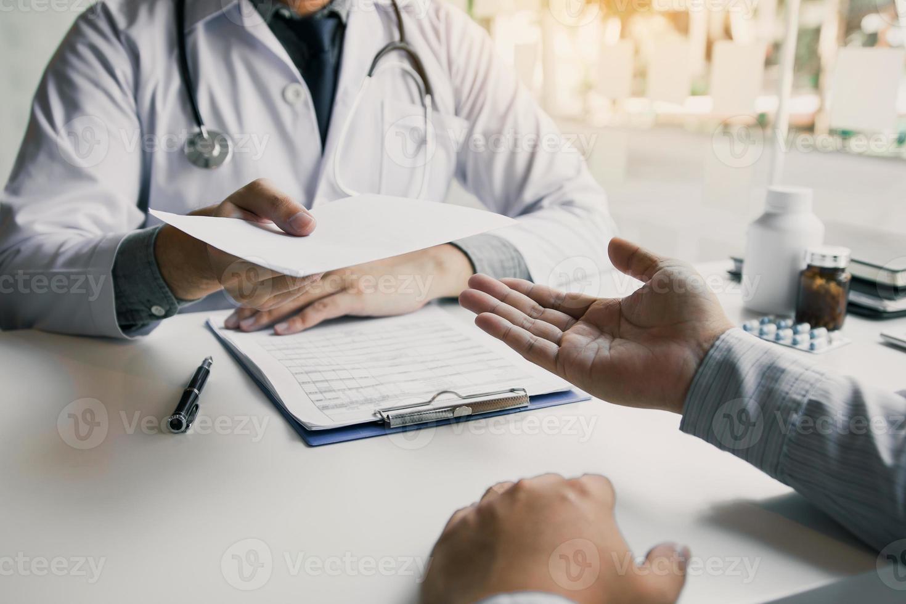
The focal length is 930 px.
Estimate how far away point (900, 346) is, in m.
0.833
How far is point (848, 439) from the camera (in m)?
0.565
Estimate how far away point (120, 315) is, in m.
0.837
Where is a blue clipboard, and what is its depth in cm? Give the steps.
Pixel: (384, 430)
Edge pixels: (283, 416), (591, 397)
Apparent span = sqrt((591 - 283)^2 + (416 - 397)^2) = 309 px
Real span ≈ 21.8 cm
Distance from the camera = focal length * real span / apparent span = 930 * 21.8 / 309 = 65.6 cm
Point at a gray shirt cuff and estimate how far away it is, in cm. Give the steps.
Pixel: (748, 397)
Edge pixels: (726, 450), (768, 343)
Apparent span = sqrt((768 - 726)^2 + (450 - 343)^2) = 115 px
Real span ≈ 7.4 cm
Distance from the camera = focal length * real span / apparent span = 930 * 7.4 / 115 = 59.8 cm
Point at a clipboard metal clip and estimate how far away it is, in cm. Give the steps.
Pixel: (454, 409)
Edge pixels: (379, 416), (526, 397)
Apparent span = sqrt((526 - 379)^2 + (416 - 397)^2) = 148 px
Real span ≈ 10.7 cm
Distance from the camera = focal length * real span / apparent span = 930 * 10.7 / 148 = 67.2 cm
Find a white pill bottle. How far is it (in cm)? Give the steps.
Pixel: (779, 250)
Edge pixels: (761, 312), (797, 187)
Apparent span = sqrt((797 - 761)^2 + (312 - 187)^2) = 130 px
Real span ≈ 12.7 cm
Distance from the camera = focal length * real span / apparent span = 930 * 12.7 / 130 = 90.9 cm
